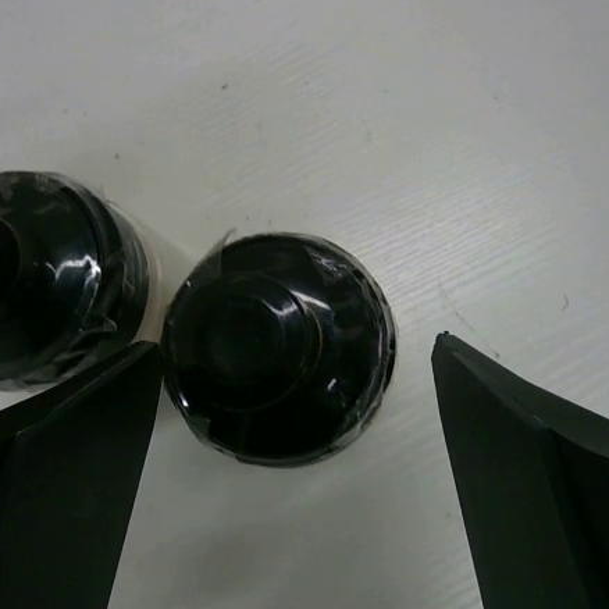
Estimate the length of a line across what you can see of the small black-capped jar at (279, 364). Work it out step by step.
Actual size ≈ 5.8 cm
Opposite edges: (279, 234), (279, 466)
Apparent size = 466 - 234 = 232 px
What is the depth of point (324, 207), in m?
0.25
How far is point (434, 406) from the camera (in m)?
0.23
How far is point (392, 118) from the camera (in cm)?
25.6
